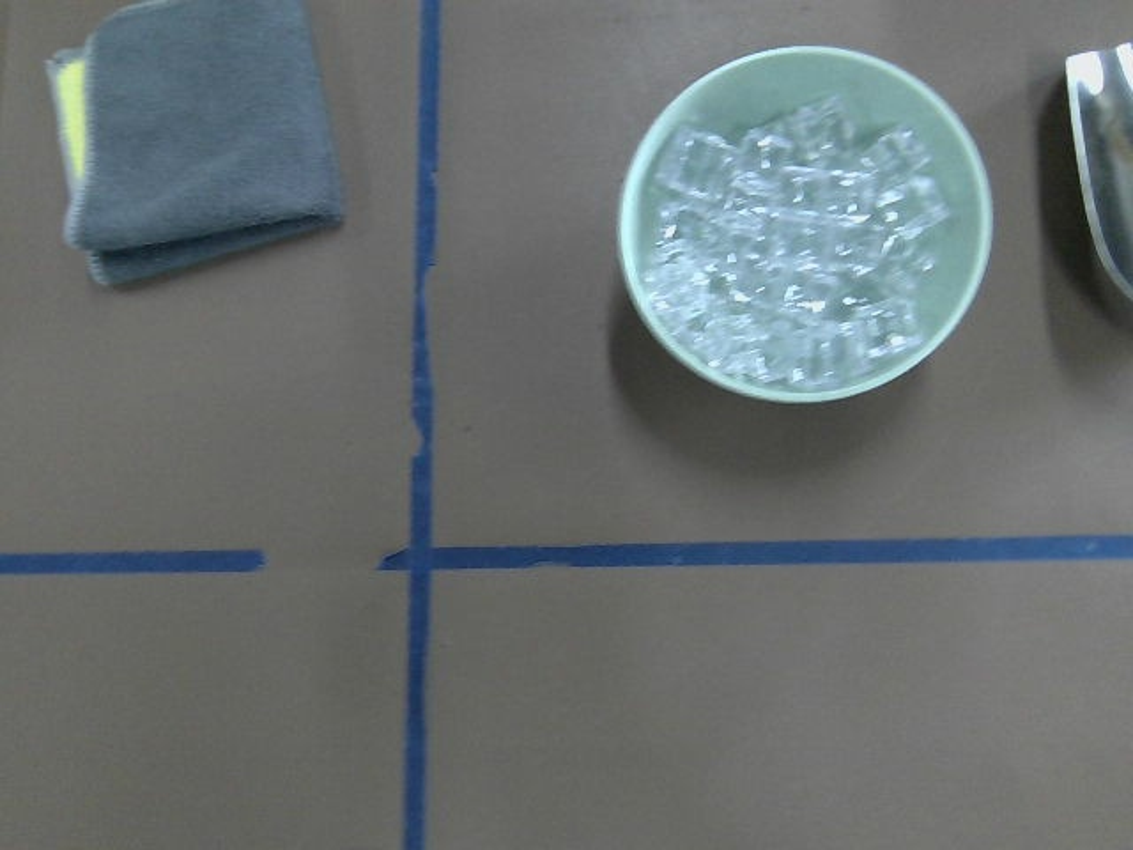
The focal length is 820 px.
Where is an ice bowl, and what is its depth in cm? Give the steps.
Position in the image: (632, 222)
Opposite edges: (618, 225), (992, 225)
Span in pixels = 992 - 618 = 374 px
Physical span ≈ 13.7 cm
Depth = focal length × physical span / span in pixels = 820 × 13.7 / 374 = 30.0 cm
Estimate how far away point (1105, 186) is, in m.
0.323
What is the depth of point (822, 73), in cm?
31.6
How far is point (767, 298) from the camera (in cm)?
32.5
